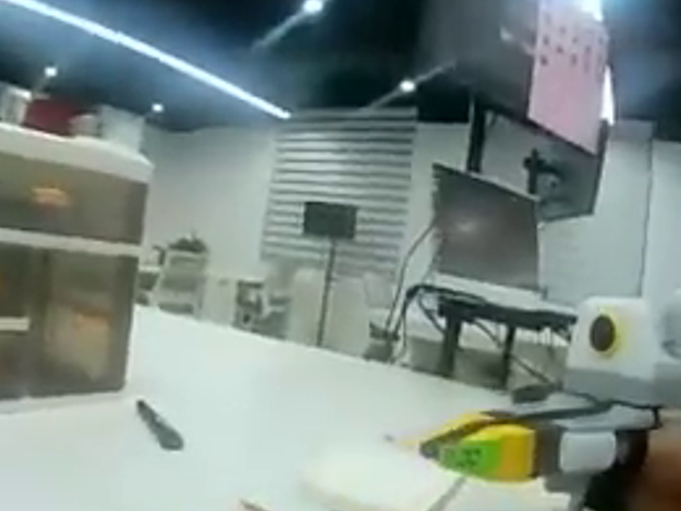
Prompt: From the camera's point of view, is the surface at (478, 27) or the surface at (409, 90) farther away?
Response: the surface at (409, 90)

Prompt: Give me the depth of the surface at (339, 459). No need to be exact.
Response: ~15 inches

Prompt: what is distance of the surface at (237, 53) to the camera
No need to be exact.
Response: ~178 inches

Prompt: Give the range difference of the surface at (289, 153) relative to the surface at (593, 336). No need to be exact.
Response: ~210 inches

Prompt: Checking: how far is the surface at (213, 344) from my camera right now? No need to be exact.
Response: ~35 inches

